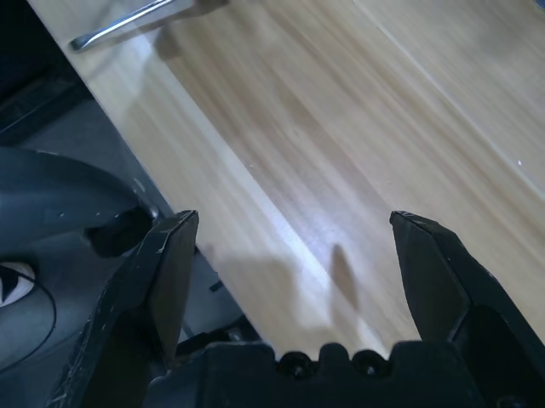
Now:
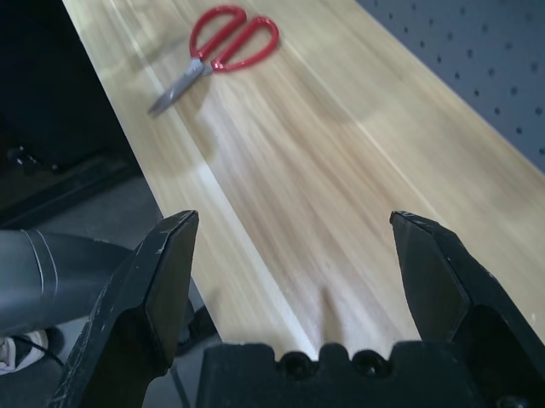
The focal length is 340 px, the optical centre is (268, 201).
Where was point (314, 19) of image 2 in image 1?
out of view
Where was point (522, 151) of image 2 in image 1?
out of view
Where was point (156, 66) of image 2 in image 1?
out of view
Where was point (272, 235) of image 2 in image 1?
[229, 105]
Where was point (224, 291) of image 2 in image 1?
[179, 174]
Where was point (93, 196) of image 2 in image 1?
[42, 126]
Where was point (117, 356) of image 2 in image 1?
on the gripper
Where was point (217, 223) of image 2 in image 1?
[162, 98]
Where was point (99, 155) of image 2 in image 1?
[39, 78]
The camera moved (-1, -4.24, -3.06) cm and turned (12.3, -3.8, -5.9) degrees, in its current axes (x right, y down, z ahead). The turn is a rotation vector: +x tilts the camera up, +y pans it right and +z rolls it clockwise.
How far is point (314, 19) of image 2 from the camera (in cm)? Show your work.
Match in image 1: out of view, so can't triangulate
Depth by eye ~ 37.0 cm
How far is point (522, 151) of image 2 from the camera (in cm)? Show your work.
Match in image 1: out of view, so can't triangulate
Depth by eye ~ 28.4 cm
